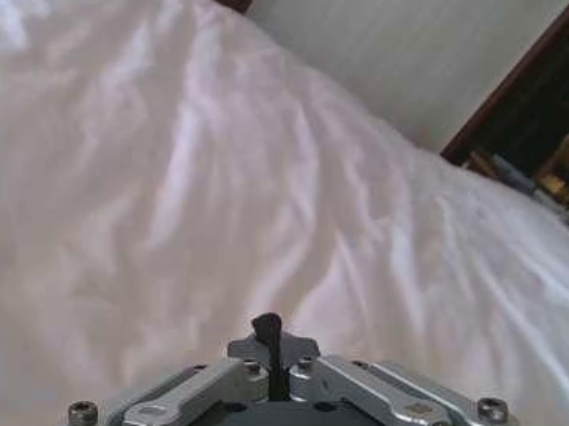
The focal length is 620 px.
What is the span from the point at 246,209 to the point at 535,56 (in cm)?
333.3

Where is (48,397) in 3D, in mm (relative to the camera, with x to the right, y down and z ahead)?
(-121, 94, 305)

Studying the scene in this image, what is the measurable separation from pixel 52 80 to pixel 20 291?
0.279m

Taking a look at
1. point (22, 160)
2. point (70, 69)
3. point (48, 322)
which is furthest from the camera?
point (70, 69)

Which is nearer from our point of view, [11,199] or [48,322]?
[48,322]

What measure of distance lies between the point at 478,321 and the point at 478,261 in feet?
1.039

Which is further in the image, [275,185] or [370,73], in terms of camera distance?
[370,73]

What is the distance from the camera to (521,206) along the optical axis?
1.541 m

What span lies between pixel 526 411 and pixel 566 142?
215.5cm

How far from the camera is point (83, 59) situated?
0.658m

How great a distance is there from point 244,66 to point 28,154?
0.692 metres

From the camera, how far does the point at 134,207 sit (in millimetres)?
498

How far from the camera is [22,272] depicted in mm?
354

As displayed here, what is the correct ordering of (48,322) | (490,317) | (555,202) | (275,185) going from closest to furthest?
(48,322) < (275,185) < (490,317) < (555,202)

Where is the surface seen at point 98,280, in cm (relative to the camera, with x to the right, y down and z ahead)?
(-12.4, 4.5, 40.1)

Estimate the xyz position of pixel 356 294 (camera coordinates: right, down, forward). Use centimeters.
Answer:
(6.9, 8.0, 61.1)

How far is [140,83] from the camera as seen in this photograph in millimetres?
711

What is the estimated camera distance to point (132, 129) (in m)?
0.599

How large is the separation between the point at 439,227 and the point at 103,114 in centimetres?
66.8

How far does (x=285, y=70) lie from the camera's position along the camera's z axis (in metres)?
1.282

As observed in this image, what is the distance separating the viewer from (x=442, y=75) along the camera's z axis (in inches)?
142.99

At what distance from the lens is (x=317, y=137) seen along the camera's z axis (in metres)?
1.010

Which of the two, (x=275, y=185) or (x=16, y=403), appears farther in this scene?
(x=275, y=185)
